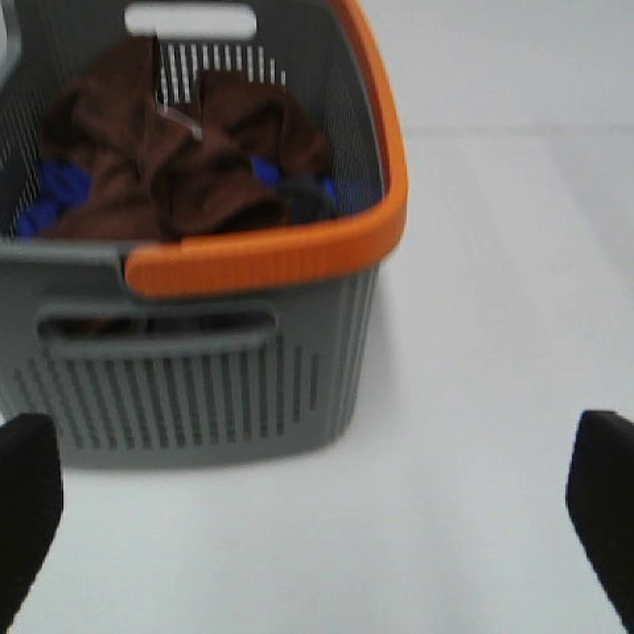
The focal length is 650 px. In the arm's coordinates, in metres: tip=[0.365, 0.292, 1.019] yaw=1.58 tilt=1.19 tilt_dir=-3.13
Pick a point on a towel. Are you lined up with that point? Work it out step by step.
Towel: at (180, 164)
Going straight down, the gripper lands: below the picture
Error right in the picture ≈ -0.089 m
Error up in the picture ≈ 0.317 m
Picture right, in the arm's axes = (cos(yaw), sin(yaw)) = (cos(1.58), sin(1.58)) = (-0.009, 1.000)
Picture up, in the arm's axes = (-sin(yaw), cos(yaw)) = (-1.000, -0.009)
Move = error right × picture right + error up × picture up = -0.089 × (-0.009, 1.000) + 0.317 × (-1.000, -0.009) = (-0.316, -0.092) m
Goal = tip + move = (0.365, 0.292) + (-0.316, -0.092) = (0.049, 0.200) m
Length of the move = √((-0.316)² + (-0.092)²) = 0.329 m
Lined up (within 0.02 m)? 0.329 ≥ 0.02, so no
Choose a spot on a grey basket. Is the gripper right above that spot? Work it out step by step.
Grey basket: at (213, 383)
Going straight down, the gripper lands: below the picture
Error right in the picture ≈ -0.056 m
Error up in the picture ≈ 0.170 m
Picture right, in the arm's axes = (cos(yaw), sin(yaw)) = (cos(1.58), sin(1.58)) = (-0.009, 1.000)
Picture up, in the arm's axes = (-sin(yaw), cos(yaw)) = (-1.000, -0.009)
Move = error right × picture right + error up × picture up = -0.056 × (-0.009, 1.000) + 0.170 × (-1.000, -0.009) = (-0.169, -0.058) m
Goal = tip + move = (0.365, 0.292) + (-0.169, -0.058) = (0.196, 0.234) m
Length of the move = √((-0.169)² + (-0.058)²) = 0.179 m
Lined up (within 0.02 m)? 0.179 ≥ 0.02, so no
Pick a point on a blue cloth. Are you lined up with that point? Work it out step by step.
Blue cloth: at (44, 204)
Going straight down, the gripper lands: below the picture
Error right in the picture ≈ -0.201 m
Error up in the picture ≈ 0.340 m
Picture right, in the arm's axes = (cos(yaw), sin(yaw)) = (cos(1.58), sin(1.58)) = (-0.009, 1.000)
Picture up, in the arm's axes = (-sin(yaw), cos(yaw)) = (-1.000, -0.009)
Move = error right × picture right + error up × picture up = -0.201 × (-0.009, 1.000) + 0.340 × (-1.000, -0.009) = (-0.338, -0.204) m
Goal = tip + move = (0.365, 0.292) + (-0.338, -0.204) = (0.027, 0.088) m
Length of the move = √((-0.338)² + (-0.204)²) = 0.395 m
Lined up (within 0.02 m)? 0.395 ≥ 0.02, so no
